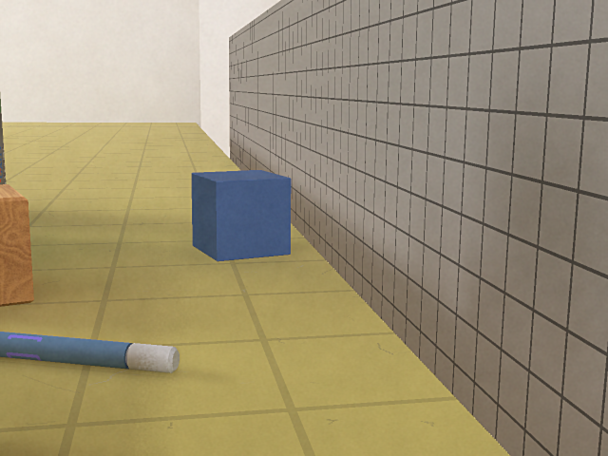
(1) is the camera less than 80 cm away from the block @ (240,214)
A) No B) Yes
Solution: B
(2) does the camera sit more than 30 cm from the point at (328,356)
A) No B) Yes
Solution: A
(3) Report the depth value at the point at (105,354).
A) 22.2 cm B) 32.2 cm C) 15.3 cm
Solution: A
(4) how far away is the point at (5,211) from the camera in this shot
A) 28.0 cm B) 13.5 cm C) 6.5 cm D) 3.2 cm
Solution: A
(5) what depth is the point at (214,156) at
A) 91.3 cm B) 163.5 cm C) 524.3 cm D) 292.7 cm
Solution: A
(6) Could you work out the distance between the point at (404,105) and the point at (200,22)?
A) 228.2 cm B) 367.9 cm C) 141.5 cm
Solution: A
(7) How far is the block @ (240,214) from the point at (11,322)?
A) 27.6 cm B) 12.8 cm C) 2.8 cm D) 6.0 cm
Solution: B
